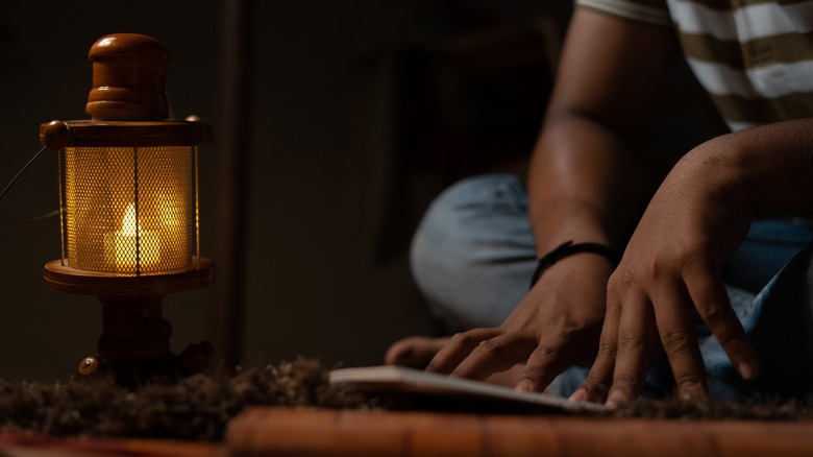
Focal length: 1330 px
<question>Is the black bracelet less than 800 millimeters from the camera? (yes/no)</question>
<answer>no</answer>
<question>Could you estimate how far the candle inside lantern at [133, 244] is from the camera? No need to be exact. Reply in plain English.</question>
<answer>Around 986 millimeters.</answer>
<question>How far away from the viewer does the spot at pixel [785, 339] sit? No need to be exact. Reply in plain English.</question>
<answer>Estimated at 1002 millimeters.</answer>
<question>Estimate the distance from the camera to the oil lamp. No need to be exact. Reply in plain English.</question>
<answer>About 992 millimeters from the camera.</answer>
<question>Which is closer: the open book, the spot at pixel [739, 115]? Reply in plain English.</question>
<answer>Should be the open book.</answer>
<question>Distance of the spot at pixel [619, 290] from the lens? No need to be exact. Reply in plain English.</question>
<answer>Roughly 947 millimeters from the viewpoint.</answer>
<question>Depth estimate for the spot at pixel [739, 149], please. No need to be exact. Reply in plain English.</question>
<answer>Somewhere near 958 millimeters.</answer>
<question>How much is the distance from the black bracelet at [570, 251] to the oil lamp at [130, 209]? No need to be exact. Reply in plain English.</question>
<answer>About 362 millimeters, straight-line.</answer>
